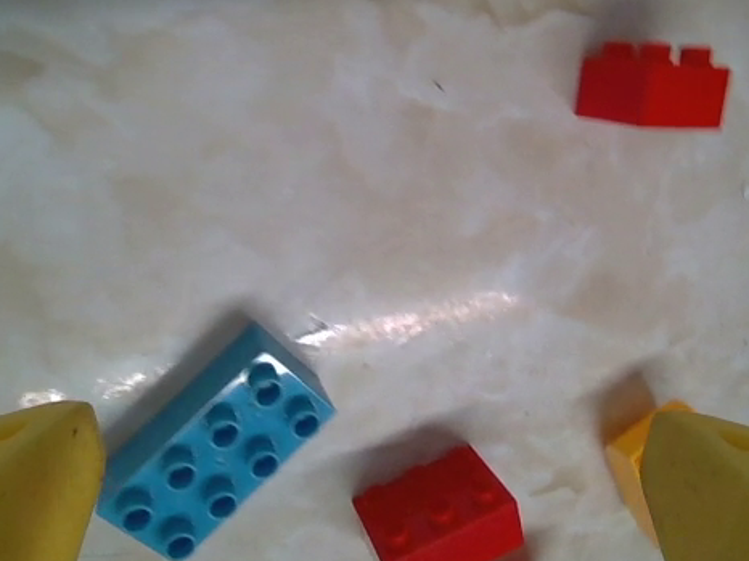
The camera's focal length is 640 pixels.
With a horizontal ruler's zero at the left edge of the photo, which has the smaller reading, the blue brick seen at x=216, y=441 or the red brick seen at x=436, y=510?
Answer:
The blue brick.
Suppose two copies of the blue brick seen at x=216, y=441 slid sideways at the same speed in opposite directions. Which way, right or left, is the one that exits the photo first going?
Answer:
Left.
